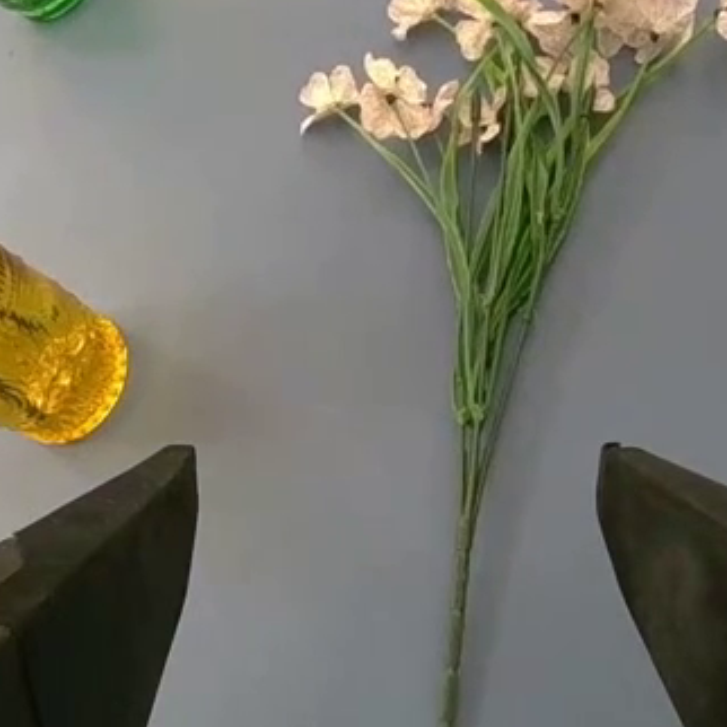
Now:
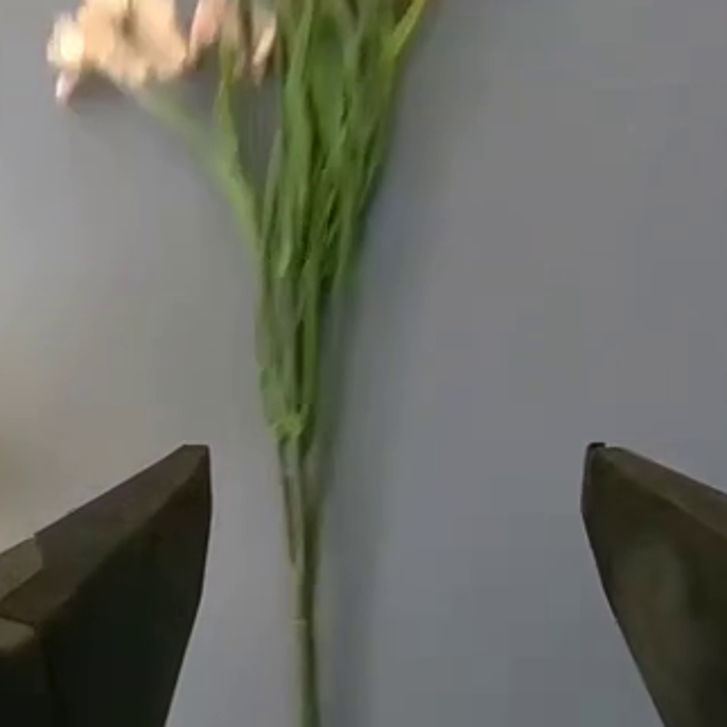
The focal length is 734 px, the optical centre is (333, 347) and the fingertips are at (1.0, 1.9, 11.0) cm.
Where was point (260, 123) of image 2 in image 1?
[477, 190]
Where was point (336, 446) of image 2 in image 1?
[504, 429]
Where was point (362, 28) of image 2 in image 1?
[571, 132]
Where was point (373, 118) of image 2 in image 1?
[569, 198]
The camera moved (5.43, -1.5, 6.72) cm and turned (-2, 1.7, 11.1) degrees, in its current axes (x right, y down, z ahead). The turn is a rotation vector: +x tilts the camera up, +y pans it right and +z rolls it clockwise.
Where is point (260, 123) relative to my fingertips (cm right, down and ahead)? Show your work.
Same point in image 1: (477, 190)
Lens distortion: small
With the camera's turn undone = (477, 190) rotated by (2, -1.7, -11.1) degrees = (420, 141)
Shift in x = 420 - 260 = 160 px
Pixels from centre = 420 - 333 = 87 px
Depth = (focal length * move right - pixels from centre * move ahead) / shift = (734 * 5.43 - 87 * 6.72) / 160 = (3985.62 - 584.64) / 160 = 3400.98 / 160 = 21.3 cm
Right of the camera = (x - centre x) * depth / focal length = (260 - 333) * 21.3 / 734 = -2.1 cm
Down from the camera = (y - centre y) * depth / focal length = (123 - 347) * 21.3 / 734 = -6.5 cm
From the fingertips = (right, down, depth) - fingertips = (-2.1, -6.5, 21.3) - (1.0, 1.9, 11.0) = (-3.1, -8.4, 10.3) cm
Between the fingers? no
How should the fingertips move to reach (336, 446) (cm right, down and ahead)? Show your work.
Same point in image 1: (504, 429)
Lens distortion: small
With the camera's turn undone = (504, 429) rotated by (2, -1.7, -11.1) degrees = (491, 371)
Shift in x = 491 - 336 = 155 px
Pixels from centre = 491 - 333 = 158 px
Depth = (focal length * move right - pixels from centre * move ahead) / shift = (734 * 5.43 - 158 * 6.72) / 155 = (3985.62 - 1061.76) / 155 = 2923.86 / 155 = 18.9 cm
Right of the camera = (x - centre x) * depth / focal length = (336 - 333) * 18.9 / 734 = 0.1 cm
Down from the camera = (y - centre y) * depth / focal length = (446 - 347) * 18.9 / 734 = 2.5 cm
From the fingertips = (right, down, depth) - fingertips = (0.1, 2.5, 18.9) - (1.0, 1.9, 11.0) = (-0.9, 0.6, 7.9) cm
Between the fingers? no
